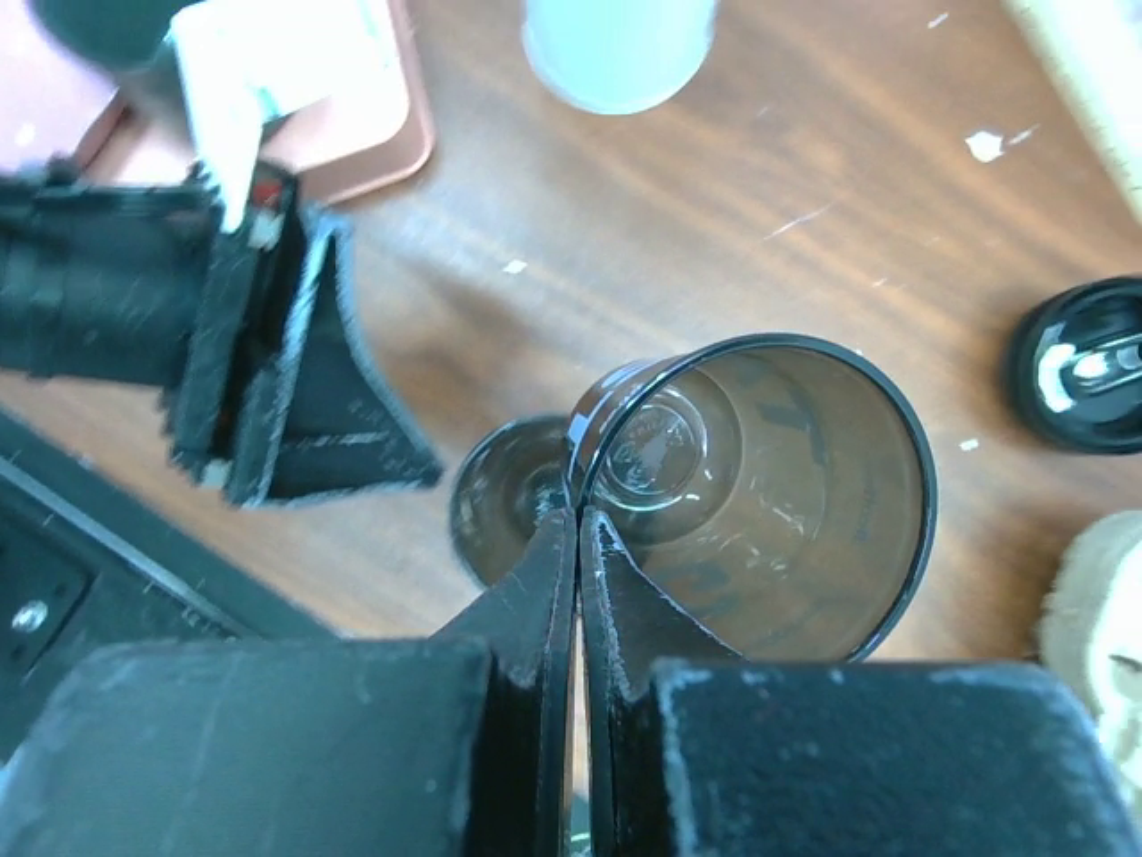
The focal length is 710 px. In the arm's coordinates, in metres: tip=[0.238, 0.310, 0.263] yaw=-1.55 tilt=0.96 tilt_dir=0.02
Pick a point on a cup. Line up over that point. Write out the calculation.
Cup: at (612, 58)
Where the gripper would land: (581, 509)
Gap right in the image ≈ 0.015 m
Gap up in the image ≈ 0.226 m
Image right, in the arm's axes = (cos(yaw), sin(yaw)) = (cos(-1.55), sin(-1.55)) = (0.021, -1.000)
Image up, in the arm's axes = (-sin(yaw), cos(yaw)) = (1.000, 0.021)
Move = gap right · image right + gap up · image up = 0.015 · (0.021, -1.000) + 0.226 · (1.000, 0.021) = (0.226, -0.010) m
Target = tip + move = (0.238, 0.310) + (0.226, -0.010) = (0.464, 0.300) m
Distance to move = √(0.226² + (-0.010)²) = 0.226 m
Lined up to begin with (within 0.02 m)? 0.226 ≥ 0.02, so no
